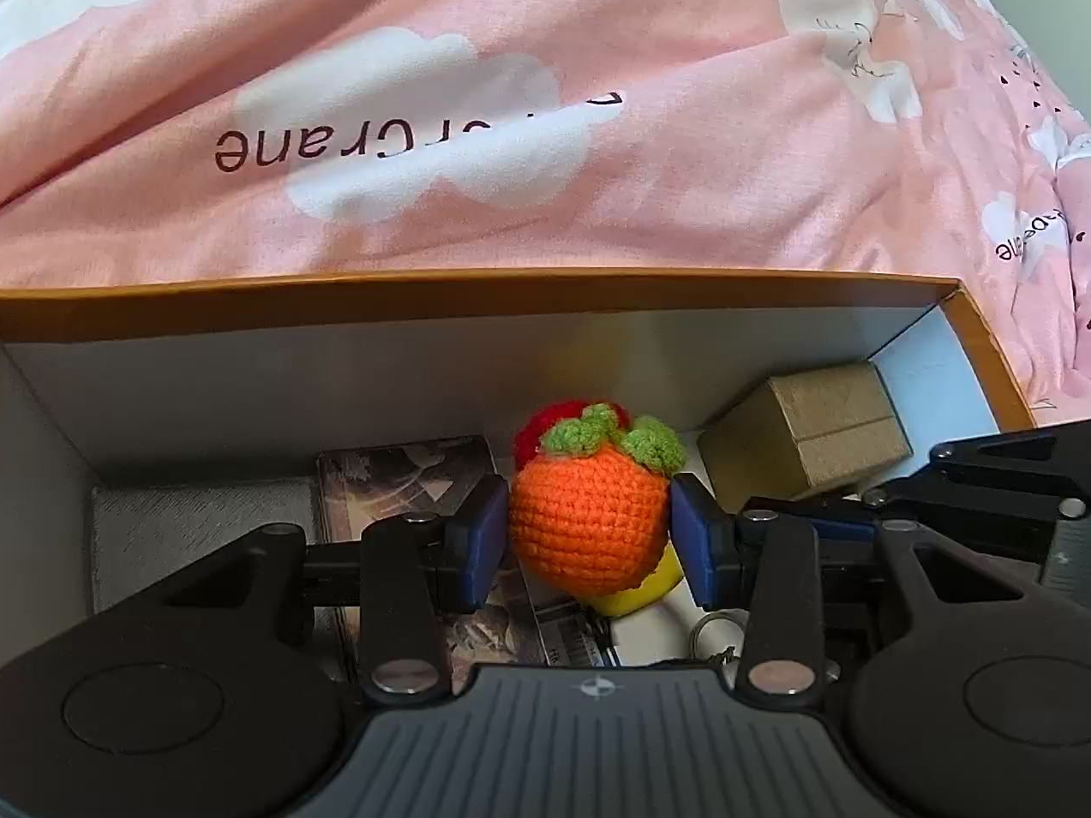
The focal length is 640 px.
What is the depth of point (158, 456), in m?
0.151
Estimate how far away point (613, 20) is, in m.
0.288
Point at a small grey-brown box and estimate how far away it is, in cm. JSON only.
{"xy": [824, 428], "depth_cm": 22.7}
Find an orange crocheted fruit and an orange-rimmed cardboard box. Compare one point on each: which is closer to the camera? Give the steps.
Orange crocheted fruit: at (585, 521), depth ≈ 13.9 cm
Orange-rimmed cardboard box: at (80, 389), depth ≈ 11.3 cm
Compare the depths: 11.3 < 13.9
Closer to the camera: orange-rimmed cardboard box
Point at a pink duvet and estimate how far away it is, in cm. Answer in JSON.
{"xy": [224, 22], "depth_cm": 19.8}
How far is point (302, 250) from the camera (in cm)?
22.4
